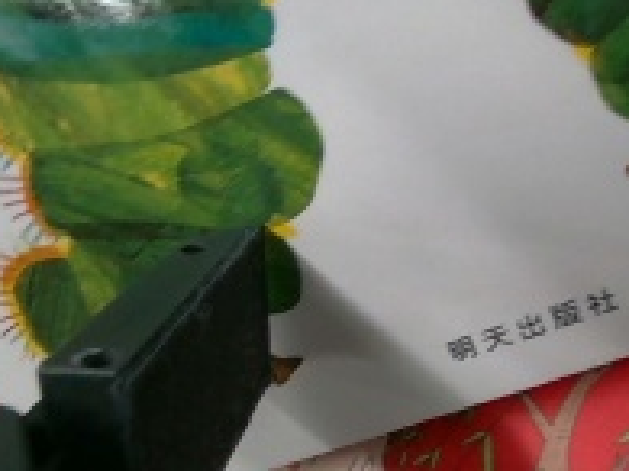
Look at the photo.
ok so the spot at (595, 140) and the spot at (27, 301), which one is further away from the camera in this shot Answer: the spot at (27, 301)
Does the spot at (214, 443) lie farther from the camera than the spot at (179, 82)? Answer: no
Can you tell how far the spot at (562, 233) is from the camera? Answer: 8.7cm
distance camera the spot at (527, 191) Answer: 8.7cm
